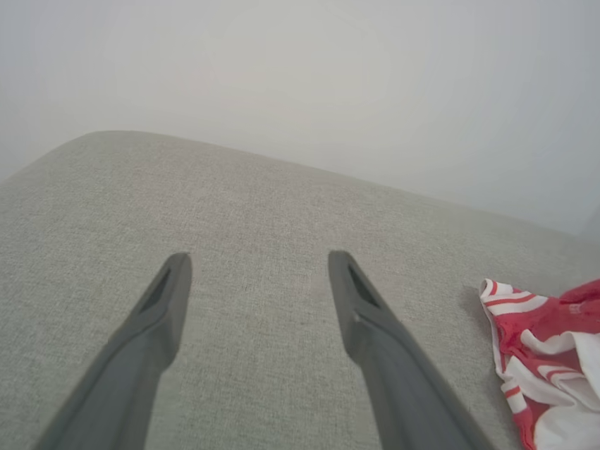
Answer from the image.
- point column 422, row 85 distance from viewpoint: 0.62 m
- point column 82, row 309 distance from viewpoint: 0.21 m
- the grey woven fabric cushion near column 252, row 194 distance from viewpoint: 0.37 m
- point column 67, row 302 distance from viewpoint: 0.22 m
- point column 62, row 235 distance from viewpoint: 0.26 m
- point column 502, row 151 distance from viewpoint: 0.69 m
